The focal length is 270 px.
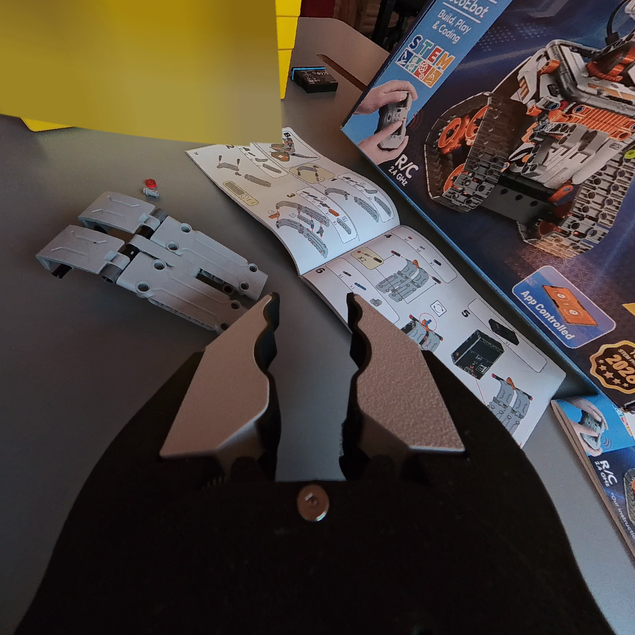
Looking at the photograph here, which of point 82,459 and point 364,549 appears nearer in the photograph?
point 364,549

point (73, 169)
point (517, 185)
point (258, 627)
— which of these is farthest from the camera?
point (73, 169)

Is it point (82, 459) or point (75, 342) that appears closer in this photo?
point (82, 459)

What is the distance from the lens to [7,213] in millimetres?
187

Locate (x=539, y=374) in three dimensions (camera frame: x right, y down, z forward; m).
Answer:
(0.167, 0.043, 0.200)

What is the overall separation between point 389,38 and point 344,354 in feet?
11.091

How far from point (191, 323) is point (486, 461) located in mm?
166

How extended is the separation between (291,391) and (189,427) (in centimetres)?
9.7

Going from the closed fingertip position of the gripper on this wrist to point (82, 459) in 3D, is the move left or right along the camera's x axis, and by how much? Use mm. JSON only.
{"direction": "left", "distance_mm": 111}

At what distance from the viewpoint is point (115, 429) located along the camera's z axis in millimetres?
137

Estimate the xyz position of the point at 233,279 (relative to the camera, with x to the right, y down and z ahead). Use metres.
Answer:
(-0.056, -0.025, 0.176)

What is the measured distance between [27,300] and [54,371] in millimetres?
53

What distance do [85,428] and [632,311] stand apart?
307 millimetres

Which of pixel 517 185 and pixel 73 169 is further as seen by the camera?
pixel 73 169

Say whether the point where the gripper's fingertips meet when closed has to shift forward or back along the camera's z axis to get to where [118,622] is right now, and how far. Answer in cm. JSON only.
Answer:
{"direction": "back", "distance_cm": 11.5}

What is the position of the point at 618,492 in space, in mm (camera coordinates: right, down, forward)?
(187, 109, 165)

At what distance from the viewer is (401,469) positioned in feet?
0.217

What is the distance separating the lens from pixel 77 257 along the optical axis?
137 mm

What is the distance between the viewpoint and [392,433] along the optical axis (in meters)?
0.066

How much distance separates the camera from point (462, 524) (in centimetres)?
4.7

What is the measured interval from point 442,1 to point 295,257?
0.236 m

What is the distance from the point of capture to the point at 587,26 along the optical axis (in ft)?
0.538

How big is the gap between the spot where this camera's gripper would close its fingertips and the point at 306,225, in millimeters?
84

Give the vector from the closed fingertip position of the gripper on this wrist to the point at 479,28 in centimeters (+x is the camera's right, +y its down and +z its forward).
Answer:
(12.1, -19.9, 4.3)

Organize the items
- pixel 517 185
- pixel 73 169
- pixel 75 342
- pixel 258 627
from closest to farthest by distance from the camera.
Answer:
pixel 258 627 < pixel 75 342 < pixel 517 185 < pixel 73 169

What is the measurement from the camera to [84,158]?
0.742ft

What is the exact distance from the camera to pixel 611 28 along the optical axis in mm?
158
